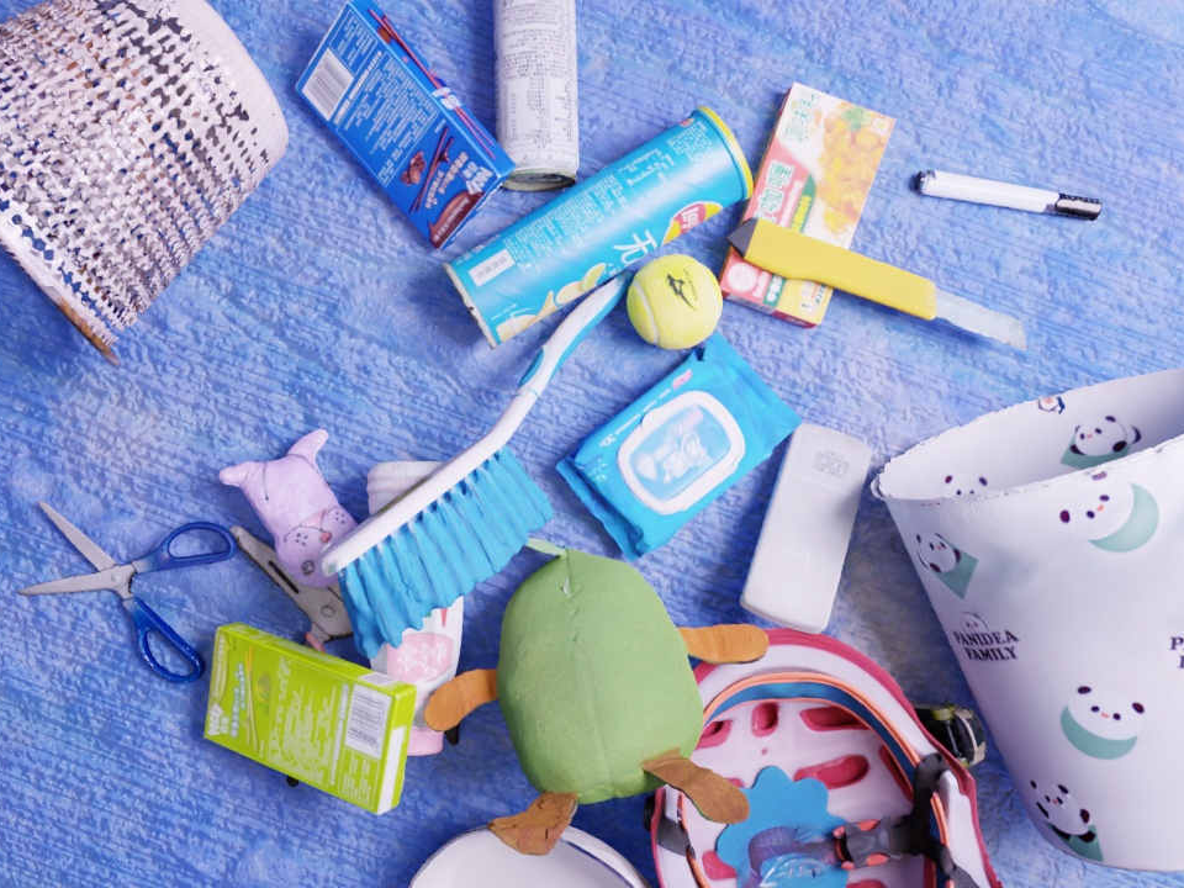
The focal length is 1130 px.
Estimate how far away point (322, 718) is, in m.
0.755
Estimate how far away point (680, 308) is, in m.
0.753
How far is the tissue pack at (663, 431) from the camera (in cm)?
79.1
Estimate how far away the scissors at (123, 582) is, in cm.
81.5
